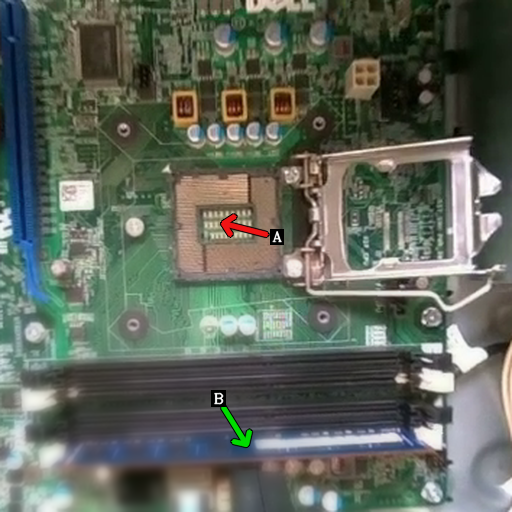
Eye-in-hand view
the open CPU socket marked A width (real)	4.0 centimeters
